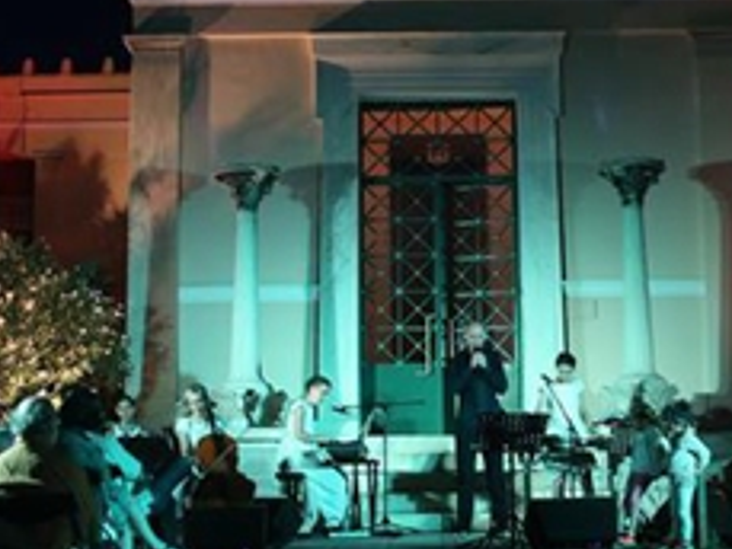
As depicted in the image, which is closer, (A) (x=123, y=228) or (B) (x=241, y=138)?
(B) (x=241, y=138)

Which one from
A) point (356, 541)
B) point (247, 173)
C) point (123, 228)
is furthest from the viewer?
point (123, 228)

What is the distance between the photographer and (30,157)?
22612 mm

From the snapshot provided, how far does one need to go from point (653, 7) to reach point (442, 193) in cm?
321

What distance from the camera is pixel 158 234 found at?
58.9 ft

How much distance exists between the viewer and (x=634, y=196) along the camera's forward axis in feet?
56.3

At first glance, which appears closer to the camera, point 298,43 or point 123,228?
point 298,43

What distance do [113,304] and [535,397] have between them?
17.2 feet

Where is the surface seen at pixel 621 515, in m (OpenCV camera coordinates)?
(2.17, 2.05, 13.61)

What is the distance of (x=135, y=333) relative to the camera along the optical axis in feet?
58.2

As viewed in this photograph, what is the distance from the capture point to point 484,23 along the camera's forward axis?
1802 centimetres

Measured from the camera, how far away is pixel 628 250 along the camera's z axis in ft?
56.7

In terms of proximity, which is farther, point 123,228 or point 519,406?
point 123,228

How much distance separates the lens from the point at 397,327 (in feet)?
59.2

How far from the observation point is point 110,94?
73.8 ft

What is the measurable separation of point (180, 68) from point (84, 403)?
9.40 m

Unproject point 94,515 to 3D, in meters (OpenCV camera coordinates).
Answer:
(-1.36, 1.20, 8.06)

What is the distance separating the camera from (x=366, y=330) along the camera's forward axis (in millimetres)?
17985

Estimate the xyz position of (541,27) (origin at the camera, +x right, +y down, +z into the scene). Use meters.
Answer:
(2.00, -2.82, 18.07)

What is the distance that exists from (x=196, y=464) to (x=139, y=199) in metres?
4.89

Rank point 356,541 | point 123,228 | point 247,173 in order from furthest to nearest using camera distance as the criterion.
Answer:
point 123,228 → point 247,173 → point 356,541

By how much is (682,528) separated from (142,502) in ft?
14.0

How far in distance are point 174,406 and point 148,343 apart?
776mm
